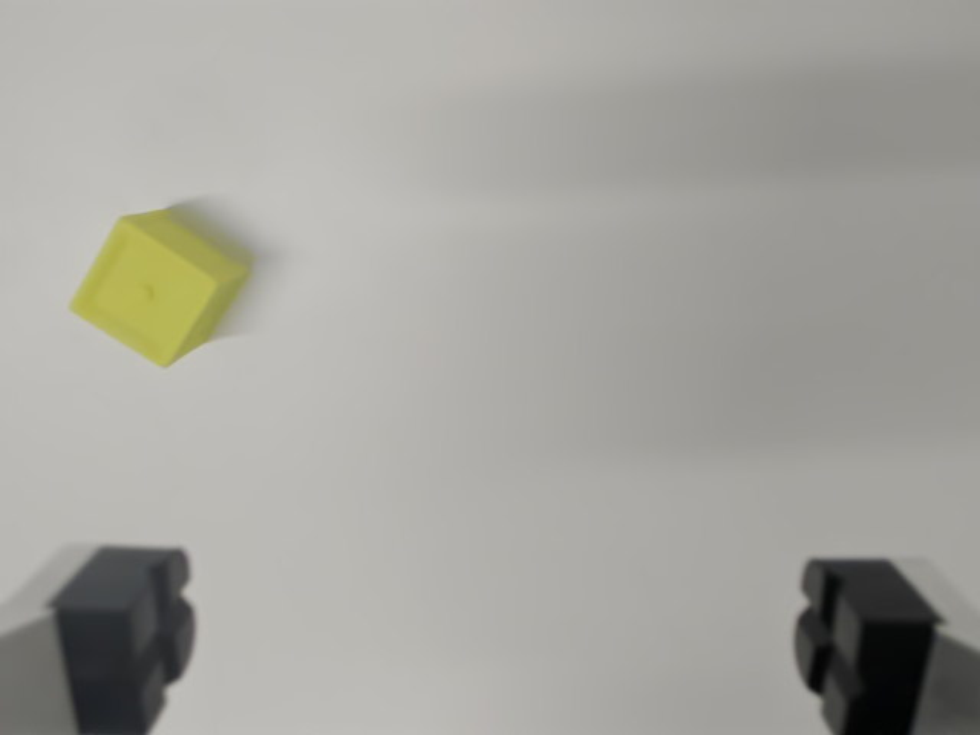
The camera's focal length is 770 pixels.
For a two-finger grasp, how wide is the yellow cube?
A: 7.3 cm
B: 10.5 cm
A
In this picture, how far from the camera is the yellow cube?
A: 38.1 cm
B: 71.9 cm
A
